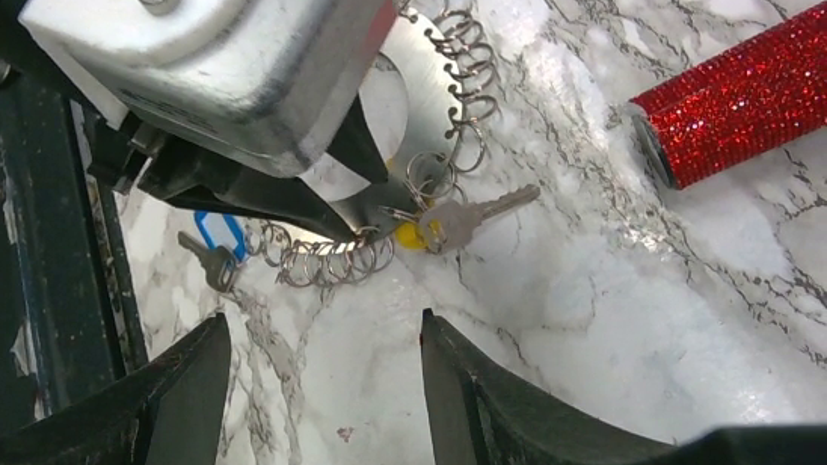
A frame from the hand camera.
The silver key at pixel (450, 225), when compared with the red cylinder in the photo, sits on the left.
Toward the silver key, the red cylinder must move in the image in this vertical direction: down.
